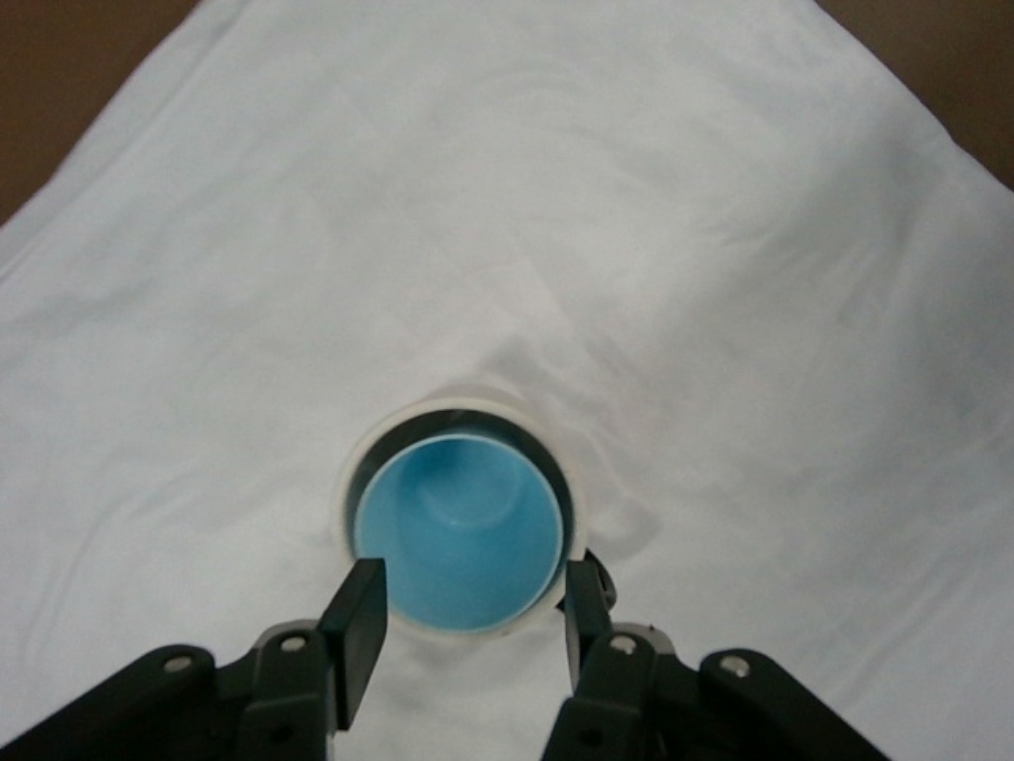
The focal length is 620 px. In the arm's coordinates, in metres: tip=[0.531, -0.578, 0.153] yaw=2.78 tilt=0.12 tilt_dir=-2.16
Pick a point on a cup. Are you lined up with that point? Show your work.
Cup: pixel (455, 531)
Going straight down, the gripper lands at: (482, 541)
Gap right in the picture ≈ -0.011 m
Gap up in the picture ≈ 0.004 m
Picture right, in the arm's axes = (cos(yaw), sin(yaw)) = (cos(2.78), sin(2.78)) = (-0.935, 0.354)
Picture up, in the arm's axes = (-sin(yaw), cos(yaw)) = (-0.354, -0.935)
Move = gap right · picture right + gap up · picture up = -0.011 · (-0.935, 0.354) + 0.004 · (-0.354, -0.935) = (0.009, -0.008) m
New position = tip + move = (0.531, -0.578) + (0.009, -0.008) = (0.540, -0.586) m
Distance to move = √(0.009² + (-0.008)²) = 0.012 m
Lined up (within 0.02 m)? 0.012 < 0.02, so yes
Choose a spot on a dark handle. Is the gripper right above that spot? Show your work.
Dark handle: pixel (593, 568)
Going straight down, the gripper lands at: (482, 541)
Gap right in the picture ≈ 0.030 m
Gap up in the picture ≈ 0.017 m (as if seen from straight overhead; perspective puts the point's pixel below the landing spot)
Picture right, in the arm's axes = (cos(yaw), sin(yaw)) = (cos(2.78), sin(2.78)) = (-0.935, 0.354)
Picture up, in the arm's axes = (-sin(yaw), cos(yaw)) = (-0.354, -0.935)
Move = gap right · picture right + gap up · picture up = 0.030 · (-0.935, 0.354) + 0.017 · (-0.354, -0.935) = (-0.034, -0.005) m
New position = tip + move = (0.531, -0.578) + (-0.034, -0.005) = (0.497, -0.583) m
Distance to move = √((-0.034)² + (-0.005)²) = 0.034 m
Lined up (within 0.02 m)? 0.034 ≥ 0.02, so no
